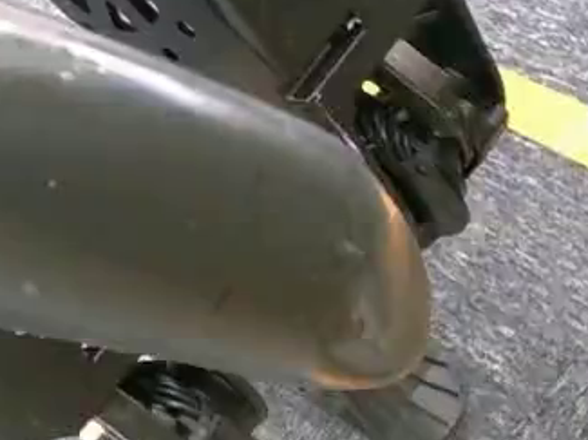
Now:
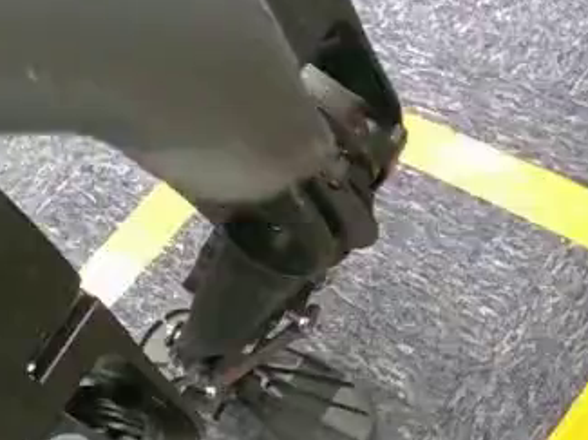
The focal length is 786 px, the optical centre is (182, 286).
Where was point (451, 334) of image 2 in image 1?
[558, 319]
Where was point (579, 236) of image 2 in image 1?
out of view
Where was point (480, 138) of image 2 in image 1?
out of view
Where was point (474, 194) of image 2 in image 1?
out of view
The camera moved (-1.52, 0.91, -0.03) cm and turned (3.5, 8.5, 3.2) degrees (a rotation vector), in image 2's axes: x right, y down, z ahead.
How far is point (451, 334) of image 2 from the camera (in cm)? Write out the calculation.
Same point in image 1: (558, 319)
Lens distortion: small
Corrected for the turn = (558, 319) rotated by (-3.5, -8.5, -3.2) degrees = (427, 347)
Disparity in x = 427 - 451 = -24 px
Pixels from centre = 427 - 182 = 245 px
Depth = (focal length * move right - pixels from centre * move ahead) / disparity = (786 * (-1.52) - 245 * (-0.03)) / (-24) = (-1194.72 - (-7.35)) / (-24) = -1187.37 / (-24) = 49.5 cm
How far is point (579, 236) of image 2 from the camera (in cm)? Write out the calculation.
Same point in image 1: out of view, so can't triangulate
Depth ~ 49.5 cm
